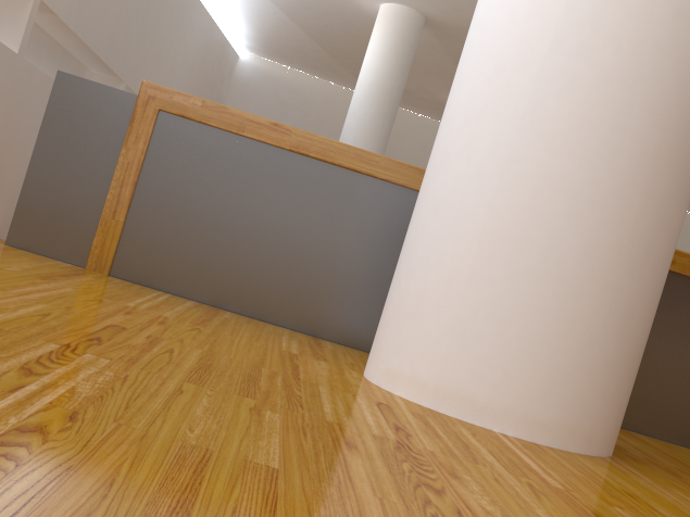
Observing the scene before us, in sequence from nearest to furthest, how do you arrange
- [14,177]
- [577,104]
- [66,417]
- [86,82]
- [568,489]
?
[66,417]
[568,489]
[577,104]
[86,82]
[14,177]

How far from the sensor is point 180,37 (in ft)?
25.6

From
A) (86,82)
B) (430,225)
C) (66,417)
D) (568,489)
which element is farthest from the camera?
(86,82)

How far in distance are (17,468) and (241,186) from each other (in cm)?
149

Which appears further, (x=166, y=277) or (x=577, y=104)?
(x=166, y=277)

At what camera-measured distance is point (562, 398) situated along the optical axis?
1401mm

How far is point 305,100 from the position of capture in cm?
1290

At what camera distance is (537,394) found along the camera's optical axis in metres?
1.39

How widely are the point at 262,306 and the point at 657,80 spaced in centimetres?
97

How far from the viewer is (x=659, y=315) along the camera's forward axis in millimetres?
2095

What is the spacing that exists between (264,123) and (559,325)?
881mm

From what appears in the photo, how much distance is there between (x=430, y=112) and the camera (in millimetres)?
12626

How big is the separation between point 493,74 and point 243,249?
0.76 meters

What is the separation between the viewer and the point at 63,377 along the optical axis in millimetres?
863

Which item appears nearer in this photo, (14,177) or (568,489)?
(568,489)

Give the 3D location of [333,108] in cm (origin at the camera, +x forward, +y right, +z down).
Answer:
(1293, -16, -201)

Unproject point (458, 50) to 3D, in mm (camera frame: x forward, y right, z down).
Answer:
(9385, 1102, -2025)

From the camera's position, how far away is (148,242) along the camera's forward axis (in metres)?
2.02

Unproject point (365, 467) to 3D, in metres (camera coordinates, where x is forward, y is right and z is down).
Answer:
(0.87, 0.02, 0.19)

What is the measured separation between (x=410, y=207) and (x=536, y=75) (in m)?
0.67

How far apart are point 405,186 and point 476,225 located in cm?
63

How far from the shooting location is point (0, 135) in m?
4.13

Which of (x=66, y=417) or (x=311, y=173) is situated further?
(x=311, y=173)
